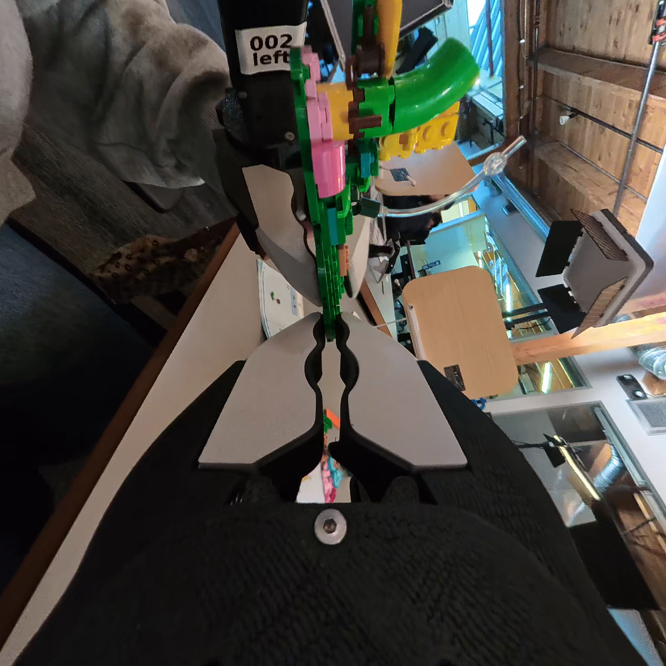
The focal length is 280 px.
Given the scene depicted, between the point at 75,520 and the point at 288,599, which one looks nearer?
the point at 288,599

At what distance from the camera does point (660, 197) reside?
6.076 ft

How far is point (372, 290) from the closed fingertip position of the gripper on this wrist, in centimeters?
79.7

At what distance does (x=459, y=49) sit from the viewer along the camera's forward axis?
8.0cm

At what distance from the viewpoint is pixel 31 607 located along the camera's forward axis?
15.2 centimetres

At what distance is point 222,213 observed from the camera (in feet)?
4.798

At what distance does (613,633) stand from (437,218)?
3118mm

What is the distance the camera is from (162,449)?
0.219 feet

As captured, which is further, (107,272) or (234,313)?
(107,272)

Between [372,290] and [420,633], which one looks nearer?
[420,633]

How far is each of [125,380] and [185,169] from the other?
0.276 metres

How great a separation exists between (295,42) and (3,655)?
1.178 feet

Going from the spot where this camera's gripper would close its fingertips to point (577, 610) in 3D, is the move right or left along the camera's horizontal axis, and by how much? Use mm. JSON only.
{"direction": "right", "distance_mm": 38}

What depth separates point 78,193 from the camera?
887mm

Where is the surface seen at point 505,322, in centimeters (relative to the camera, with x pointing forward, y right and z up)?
(98.1, 60.6, 3.7)

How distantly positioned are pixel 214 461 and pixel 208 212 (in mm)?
1574

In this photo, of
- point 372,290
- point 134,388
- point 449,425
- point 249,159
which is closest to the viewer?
point 449,425

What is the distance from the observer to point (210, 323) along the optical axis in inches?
12.41

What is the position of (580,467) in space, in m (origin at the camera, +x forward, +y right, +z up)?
(1.449, 1.286, -0.697)

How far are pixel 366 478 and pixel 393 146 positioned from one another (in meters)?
0.104

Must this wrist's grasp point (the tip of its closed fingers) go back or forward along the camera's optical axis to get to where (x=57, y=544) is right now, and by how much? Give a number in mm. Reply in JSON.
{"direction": "forward", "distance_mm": 24}

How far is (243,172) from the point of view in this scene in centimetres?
16.3

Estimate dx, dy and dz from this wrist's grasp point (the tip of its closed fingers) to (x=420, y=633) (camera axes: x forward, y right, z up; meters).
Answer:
(-0.106, 0.013, -0.050)

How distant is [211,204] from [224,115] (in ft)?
4.785

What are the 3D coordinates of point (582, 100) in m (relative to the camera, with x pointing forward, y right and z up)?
(3.981, 3.555, 3.313)

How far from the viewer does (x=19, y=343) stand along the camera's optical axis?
0.887 feet

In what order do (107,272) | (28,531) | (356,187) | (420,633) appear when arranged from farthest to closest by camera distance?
(107,272), (28,531), (356,187), (420,633)
